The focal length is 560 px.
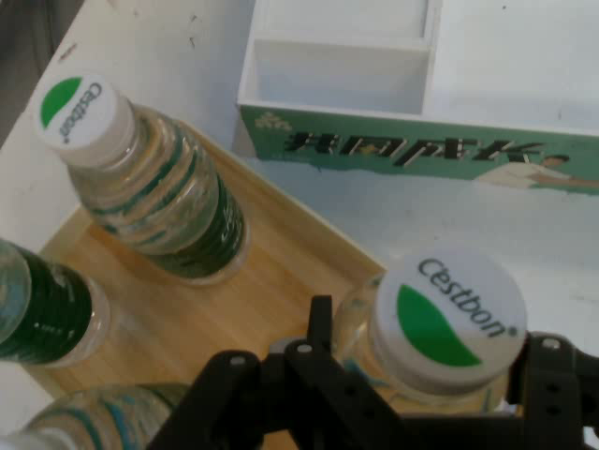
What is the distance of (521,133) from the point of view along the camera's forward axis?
0.301m

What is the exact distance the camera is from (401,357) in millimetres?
129

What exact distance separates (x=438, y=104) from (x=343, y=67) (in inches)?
3.33

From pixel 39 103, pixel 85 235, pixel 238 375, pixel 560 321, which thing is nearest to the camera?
pixel 238 375

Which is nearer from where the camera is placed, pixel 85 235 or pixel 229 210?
pixel 229 210

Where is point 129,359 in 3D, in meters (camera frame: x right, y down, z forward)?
(-0.110, 0.087, 0.367)

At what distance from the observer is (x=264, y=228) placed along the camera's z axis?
0.378 metres

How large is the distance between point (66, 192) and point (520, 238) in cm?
31.2

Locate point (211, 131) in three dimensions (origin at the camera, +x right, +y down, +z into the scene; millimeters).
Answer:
(-64, -67, 408)

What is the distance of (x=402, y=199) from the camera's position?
0.376 metres

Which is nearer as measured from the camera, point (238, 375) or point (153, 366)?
point (238, 375)

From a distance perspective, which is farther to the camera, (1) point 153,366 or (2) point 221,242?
(1) point 153,366

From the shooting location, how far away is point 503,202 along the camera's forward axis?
367 millimetres

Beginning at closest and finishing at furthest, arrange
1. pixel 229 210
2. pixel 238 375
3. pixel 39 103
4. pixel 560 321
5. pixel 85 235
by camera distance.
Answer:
pixel 238 375
pixel 39 103
pixel 229 210
pixel 560 321
pixel 85 235

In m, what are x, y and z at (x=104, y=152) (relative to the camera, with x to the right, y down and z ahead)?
(-0.072, -0.026, 0.208)

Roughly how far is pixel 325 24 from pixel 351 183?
10.5 centimetres

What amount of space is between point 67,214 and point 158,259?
0.145 m

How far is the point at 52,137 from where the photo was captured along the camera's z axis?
0.201 meters

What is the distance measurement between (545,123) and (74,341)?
0.325 meters

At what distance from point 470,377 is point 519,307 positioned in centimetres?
2.1

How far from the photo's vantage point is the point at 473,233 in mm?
364

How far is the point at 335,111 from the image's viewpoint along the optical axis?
0.314 m

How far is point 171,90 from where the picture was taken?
421mm
